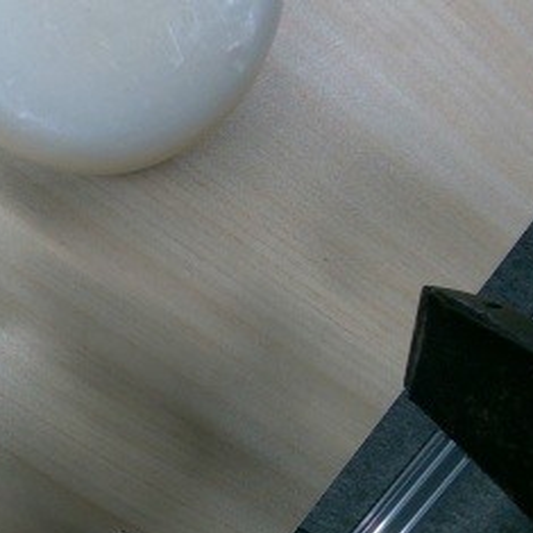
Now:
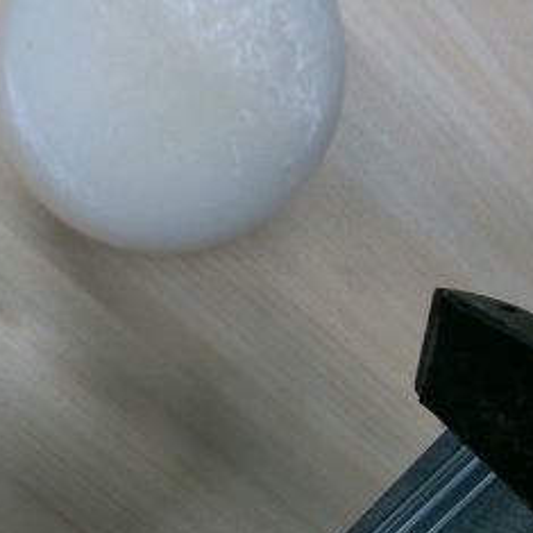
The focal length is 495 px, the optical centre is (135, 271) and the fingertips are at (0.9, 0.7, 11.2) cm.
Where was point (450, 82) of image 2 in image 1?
out of view
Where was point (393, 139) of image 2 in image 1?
[348, 38]
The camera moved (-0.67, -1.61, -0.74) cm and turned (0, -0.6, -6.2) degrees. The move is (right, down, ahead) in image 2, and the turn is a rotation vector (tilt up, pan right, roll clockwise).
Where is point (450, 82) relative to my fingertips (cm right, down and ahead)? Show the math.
In image 1: out of view, so can't triangulate
Depth by eye ≈ 12.1 cm
Right of the camera = (x − centre x) × depth / focal length = (450 − 135) × 12.1 / 495 = 7.7 cm
Down from the camera = (y − centre y) × depth / focal length = (82 − 271) × 12.1 / 495 = -4.6 cm
From the fingertips = (right, down, depth) − fingertips = (7.7, -4.6, 12.1) − (0.9, 0.7, 11.2) = (6.8, -5.3, 0.9) cm
Between the fingers? no
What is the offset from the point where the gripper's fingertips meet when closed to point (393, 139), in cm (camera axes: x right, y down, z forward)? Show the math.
In image 1: (348, 38)
Lens distortion: small
With the camera's turn undone = (348, 38) rotated by (0, 0.6, 6.2) degrees = (378, 62)
Parallax in y = 62 − 139 = -77 px
Pixels from centre = 62 − 271 = -209 px
Depth = (focal length × move down − pixels from centre × move ahead) / parallax = (495 × (-1.61) − (-209) × (-0.74)) / (-77) = (-796.95 − 154.66) / (-77) = -951.61 / (-77) = 12.4 cm
Right of the camera = (x − centre x) × depth / focal length = (393 − 135) × 12.4 / 495 = 6.5 cm
Down from the camera = (y − centre y) × depth / focal length = (139 − 271) × 12.4 / 495 = -3.3 cm
From the fingertips = (right, down, depth) − fingertips = (6.5, -3.3, 12.4) − (0.9, 0.7, 11.2) = (5.6, -4.0, 1.2) cm
Between the fingers? no
